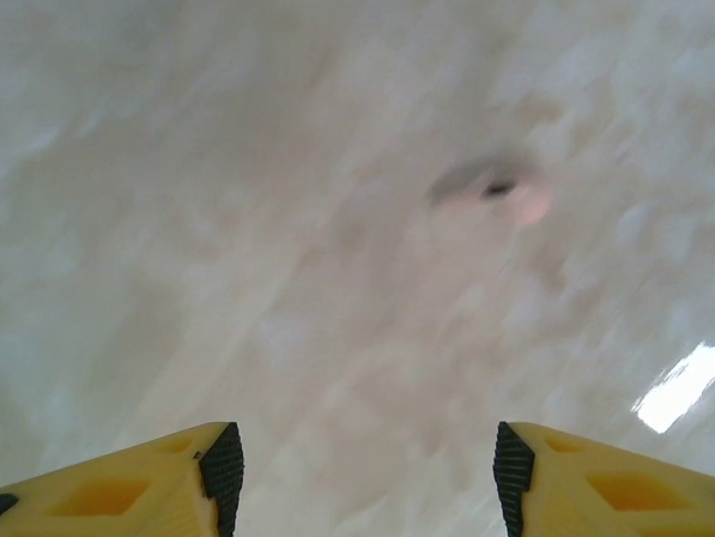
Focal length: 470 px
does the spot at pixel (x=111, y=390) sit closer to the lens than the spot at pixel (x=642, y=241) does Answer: No.
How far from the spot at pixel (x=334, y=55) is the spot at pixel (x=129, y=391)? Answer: About 13.9 cm.
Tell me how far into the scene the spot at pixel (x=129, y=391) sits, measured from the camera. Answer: About 17.5 cm.
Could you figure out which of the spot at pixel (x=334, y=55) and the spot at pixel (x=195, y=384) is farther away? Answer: The spot at pixel (x=195, y=384).
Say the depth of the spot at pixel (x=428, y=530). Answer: About 16.6 cm.
